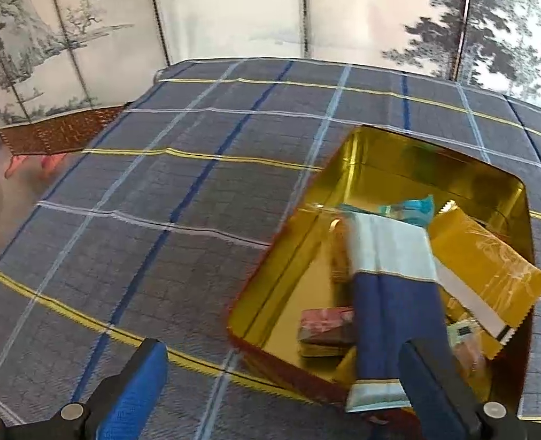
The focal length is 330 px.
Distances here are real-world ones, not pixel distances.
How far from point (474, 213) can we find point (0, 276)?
1.656 feet

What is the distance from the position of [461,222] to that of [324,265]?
0.109m

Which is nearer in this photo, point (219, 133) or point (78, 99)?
point (219, 133)

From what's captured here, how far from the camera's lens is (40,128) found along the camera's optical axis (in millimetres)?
1455

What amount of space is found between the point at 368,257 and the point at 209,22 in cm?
108.2

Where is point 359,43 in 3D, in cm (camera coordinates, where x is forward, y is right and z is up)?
(92.1, 27.6, 57.1)

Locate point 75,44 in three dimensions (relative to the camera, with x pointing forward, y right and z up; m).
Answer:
(1.066, -0.820, 0.761)

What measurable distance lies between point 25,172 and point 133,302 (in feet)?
6.838

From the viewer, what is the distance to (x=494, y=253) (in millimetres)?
182

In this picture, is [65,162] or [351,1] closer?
[351,1]

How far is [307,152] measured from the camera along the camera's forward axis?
359mm

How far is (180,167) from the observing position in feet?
1.176

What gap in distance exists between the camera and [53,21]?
979mm

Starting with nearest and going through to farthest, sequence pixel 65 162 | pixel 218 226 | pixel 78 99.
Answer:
pixel 218 226 < pixel 78 99 < pixel 65 162

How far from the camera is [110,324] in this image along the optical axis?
0.228m

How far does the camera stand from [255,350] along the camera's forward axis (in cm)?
16.0

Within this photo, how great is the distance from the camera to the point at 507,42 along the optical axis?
0.718m

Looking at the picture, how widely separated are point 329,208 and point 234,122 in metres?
0.201

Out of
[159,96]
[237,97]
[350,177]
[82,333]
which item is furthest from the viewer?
[159,96]

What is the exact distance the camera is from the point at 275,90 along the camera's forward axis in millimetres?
481

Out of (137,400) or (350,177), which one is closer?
(137,400)

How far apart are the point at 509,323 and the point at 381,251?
0.097 m

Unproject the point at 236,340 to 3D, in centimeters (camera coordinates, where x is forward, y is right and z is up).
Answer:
(16.7, -1.9, -6.4)
